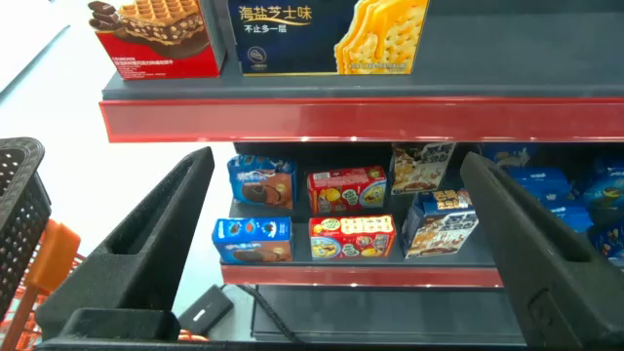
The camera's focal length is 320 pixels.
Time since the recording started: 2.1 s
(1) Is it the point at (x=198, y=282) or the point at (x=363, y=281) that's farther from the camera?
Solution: point at (x=198, y=282)
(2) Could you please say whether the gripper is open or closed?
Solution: The gripper is open.
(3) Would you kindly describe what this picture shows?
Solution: A gripper's two dark fingers reach toward store-style shelves with red edges, holding small blue, red and brown snack boxes, with larger boxes on the shelf above.
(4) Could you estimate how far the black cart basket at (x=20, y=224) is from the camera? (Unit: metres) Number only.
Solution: 0.307
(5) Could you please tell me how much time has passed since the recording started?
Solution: 2.1 seconds
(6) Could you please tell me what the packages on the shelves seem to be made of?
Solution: Printed cardboard, it seems
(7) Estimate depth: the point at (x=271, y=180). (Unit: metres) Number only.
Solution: 0.592
